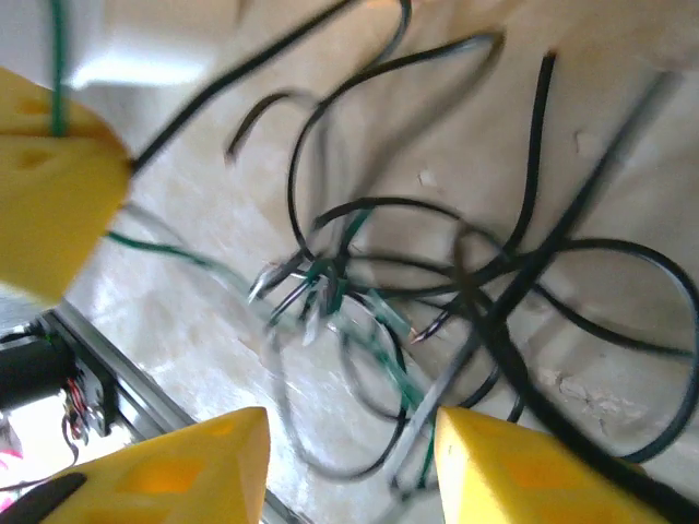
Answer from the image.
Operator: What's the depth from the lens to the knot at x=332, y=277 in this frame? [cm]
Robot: 18.8 centimetres
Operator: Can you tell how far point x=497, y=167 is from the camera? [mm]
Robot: 136 millimetres
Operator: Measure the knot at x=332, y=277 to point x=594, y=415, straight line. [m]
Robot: 0.109 metres
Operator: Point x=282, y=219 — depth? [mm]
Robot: 203 millimetres
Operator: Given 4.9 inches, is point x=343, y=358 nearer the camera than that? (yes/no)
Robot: No
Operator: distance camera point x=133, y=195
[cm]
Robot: 29.1 centimetres
